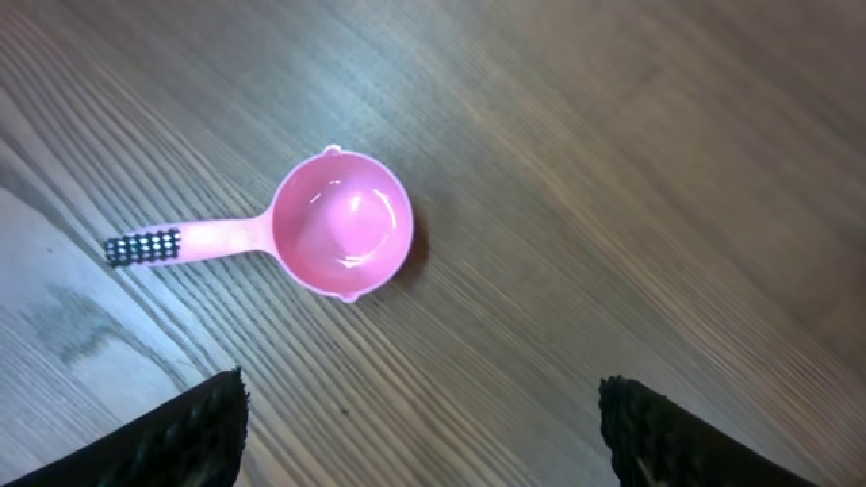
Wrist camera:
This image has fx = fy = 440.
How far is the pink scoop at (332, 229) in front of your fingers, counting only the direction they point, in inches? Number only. 6.5
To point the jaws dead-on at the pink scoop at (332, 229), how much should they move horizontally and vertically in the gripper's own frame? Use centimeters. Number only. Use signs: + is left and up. +5.9, -3.3
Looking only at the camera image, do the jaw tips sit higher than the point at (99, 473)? yes
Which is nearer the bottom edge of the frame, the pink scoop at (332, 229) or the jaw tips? the jaw tips
